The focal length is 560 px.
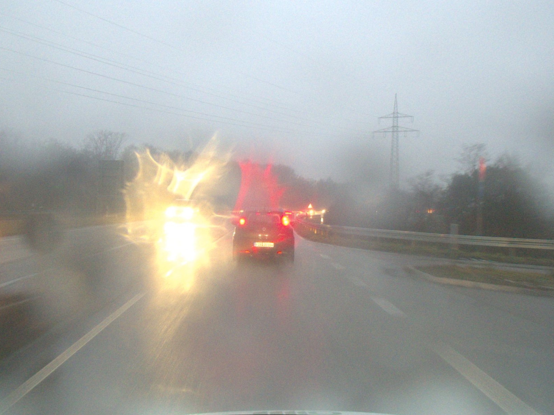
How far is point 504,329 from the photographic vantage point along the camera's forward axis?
738cm

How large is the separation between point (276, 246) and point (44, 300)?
689 centimetres

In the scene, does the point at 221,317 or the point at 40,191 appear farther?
the point at 40,191

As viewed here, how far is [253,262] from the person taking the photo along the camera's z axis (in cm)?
1366

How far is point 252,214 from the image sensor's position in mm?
13754

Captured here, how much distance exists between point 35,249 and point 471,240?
15773 millimetres

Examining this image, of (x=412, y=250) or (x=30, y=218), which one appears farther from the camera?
(x=412, y=250)

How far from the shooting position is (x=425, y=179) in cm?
2877

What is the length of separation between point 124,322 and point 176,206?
40.3 meters

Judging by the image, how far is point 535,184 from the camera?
2817 cm

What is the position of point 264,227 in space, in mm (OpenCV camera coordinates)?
(-307, 476, 13680)

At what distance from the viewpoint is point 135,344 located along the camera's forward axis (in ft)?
20.5

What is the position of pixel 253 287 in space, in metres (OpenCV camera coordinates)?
(-0.57, 1.84, 13.58)

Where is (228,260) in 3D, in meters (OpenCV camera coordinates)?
(-1.18, 1.23, 13.53)

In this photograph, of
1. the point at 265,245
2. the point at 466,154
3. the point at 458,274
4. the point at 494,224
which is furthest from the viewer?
the point at 494,224

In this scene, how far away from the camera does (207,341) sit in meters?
6.41

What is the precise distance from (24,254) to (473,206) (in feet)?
67.2

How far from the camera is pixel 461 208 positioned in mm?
24048

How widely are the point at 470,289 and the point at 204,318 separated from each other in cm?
666

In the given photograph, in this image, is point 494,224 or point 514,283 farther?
point 494,224

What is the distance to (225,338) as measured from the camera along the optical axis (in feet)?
21.5

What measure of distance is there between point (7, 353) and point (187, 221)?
139 ft

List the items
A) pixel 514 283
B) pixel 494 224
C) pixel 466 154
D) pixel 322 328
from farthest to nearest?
1. pixel 494 224
2. pixel 466 154
3. pixel 514 283
4. pixel 322 328
